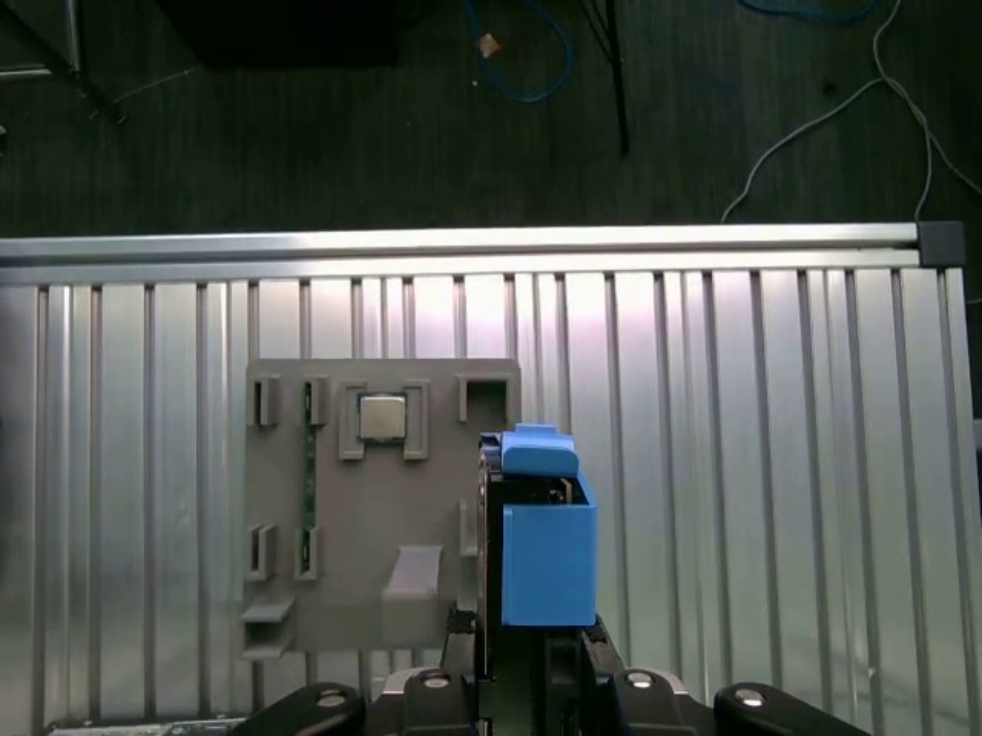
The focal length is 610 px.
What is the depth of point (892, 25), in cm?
137.8
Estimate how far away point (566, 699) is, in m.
0.128
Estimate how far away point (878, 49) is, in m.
1.374
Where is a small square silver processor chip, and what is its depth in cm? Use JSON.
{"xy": [379, 410], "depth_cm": 44.1}
